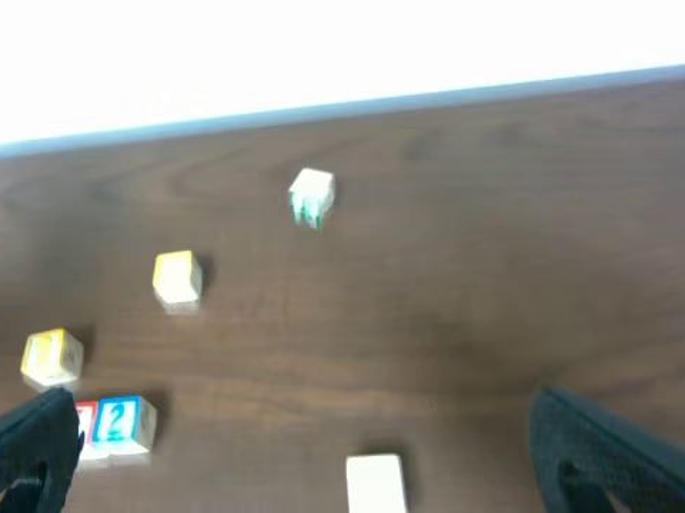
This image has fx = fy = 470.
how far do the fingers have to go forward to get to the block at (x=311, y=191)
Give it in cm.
31.3

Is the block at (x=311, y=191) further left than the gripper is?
No.

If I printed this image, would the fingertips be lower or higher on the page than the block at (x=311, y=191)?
Lower.

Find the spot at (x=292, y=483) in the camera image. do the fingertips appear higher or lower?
Higher.

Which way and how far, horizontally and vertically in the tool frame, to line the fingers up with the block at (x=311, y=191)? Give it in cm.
1.1 right, 4.5 down

